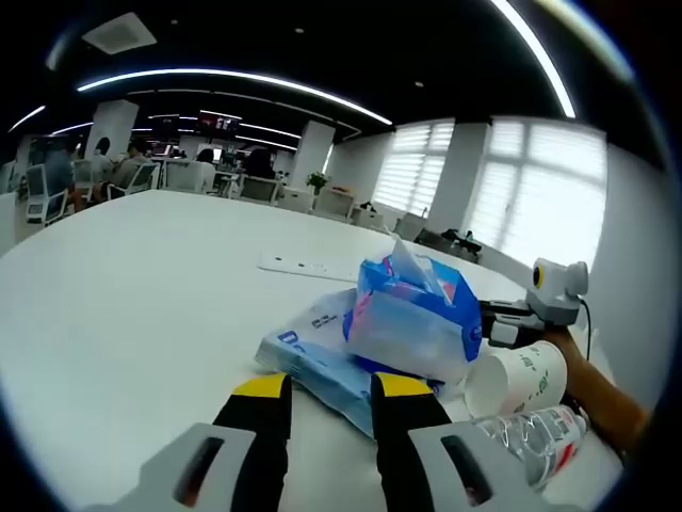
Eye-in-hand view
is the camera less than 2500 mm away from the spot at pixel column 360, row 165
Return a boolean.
False

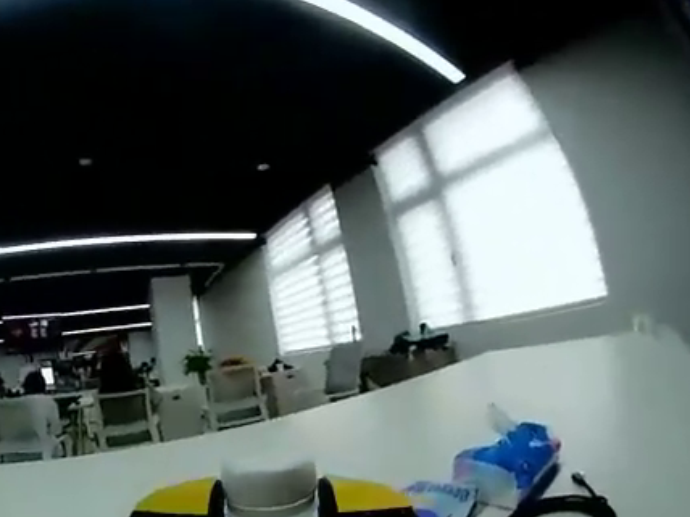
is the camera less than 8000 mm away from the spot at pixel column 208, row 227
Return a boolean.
True

